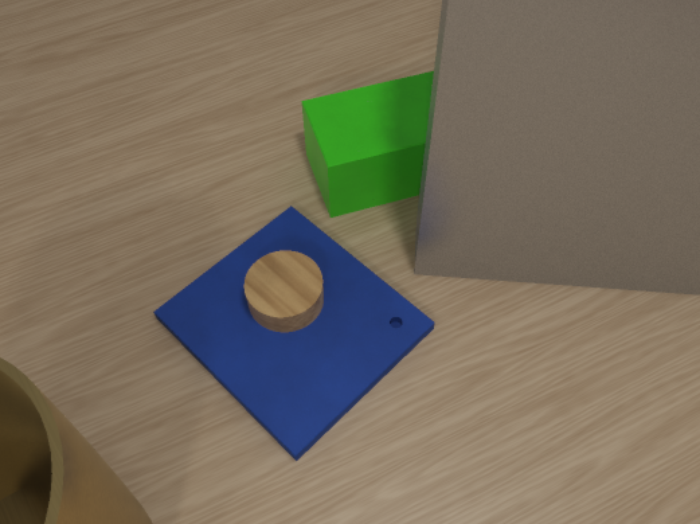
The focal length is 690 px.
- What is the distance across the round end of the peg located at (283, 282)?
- About 1.7 inches
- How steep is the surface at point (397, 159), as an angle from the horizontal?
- About 90 deg
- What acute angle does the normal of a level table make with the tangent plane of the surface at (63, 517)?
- About 1 deg
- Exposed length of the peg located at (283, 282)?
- About 0.7 inches
